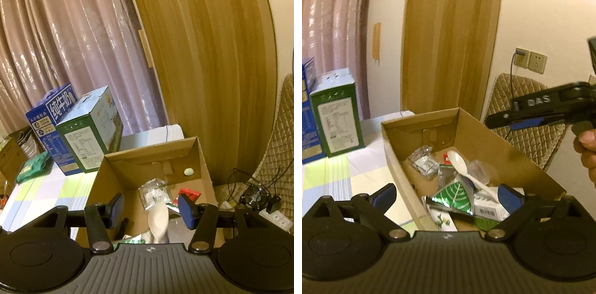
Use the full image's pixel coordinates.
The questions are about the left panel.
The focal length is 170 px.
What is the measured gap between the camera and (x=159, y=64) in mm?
519

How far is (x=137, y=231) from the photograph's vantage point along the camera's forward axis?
341 millimetres

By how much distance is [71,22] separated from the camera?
1.015 meters

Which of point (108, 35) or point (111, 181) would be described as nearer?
point (111, 181)

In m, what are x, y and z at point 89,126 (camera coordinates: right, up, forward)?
(-0.160, 0.057, 0.454)

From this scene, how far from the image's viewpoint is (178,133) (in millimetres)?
597

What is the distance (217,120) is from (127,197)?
0.465m

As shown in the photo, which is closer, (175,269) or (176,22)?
(175,269)

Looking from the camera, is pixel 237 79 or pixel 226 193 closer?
pixel 237 79

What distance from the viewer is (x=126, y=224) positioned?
352 mm

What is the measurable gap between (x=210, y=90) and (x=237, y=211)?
578 millimetres

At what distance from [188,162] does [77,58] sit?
1.344m

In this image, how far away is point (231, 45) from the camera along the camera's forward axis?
1.522 ft

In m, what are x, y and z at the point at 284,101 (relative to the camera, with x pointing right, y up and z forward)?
(0.486, 0.169, 0.443)

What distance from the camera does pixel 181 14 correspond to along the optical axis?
0.414 m

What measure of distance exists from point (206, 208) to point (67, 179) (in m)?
0.584

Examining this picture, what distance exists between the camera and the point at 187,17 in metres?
0.417
